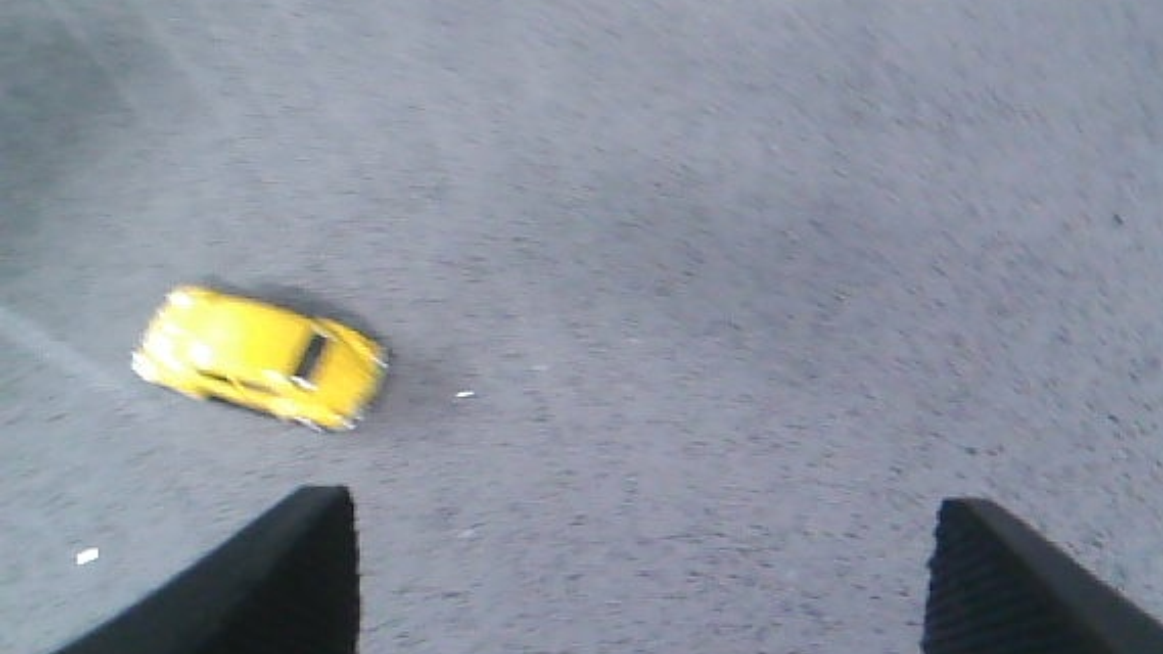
Tip to tip, the yellow beetle at (266, 356) measures about 3.7 inches.
The yellow beetle at (266, 356) has a depth from the camera of 15.7 inches.
Measured across, the yellow beetle at (266, 356) comes to 1.7 inches.
